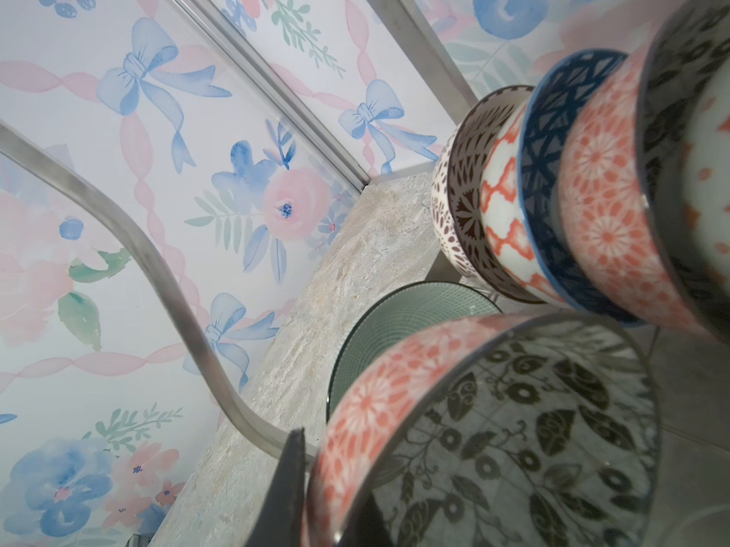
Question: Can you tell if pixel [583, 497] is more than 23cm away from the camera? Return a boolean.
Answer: False

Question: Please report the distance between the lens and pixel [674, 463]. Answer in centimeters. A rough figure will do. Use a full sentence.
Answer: The estimated depth of pixel [674, 463] from the camera is 16cm.

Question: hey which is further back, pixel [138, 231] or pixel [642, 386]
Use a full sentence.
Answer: Out of pixel [138, 231] and pixel [642, 386], the one further from the camera is pixel [138, 231].

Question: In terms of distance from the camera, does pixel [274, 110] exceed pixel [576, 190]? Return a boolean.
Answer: True

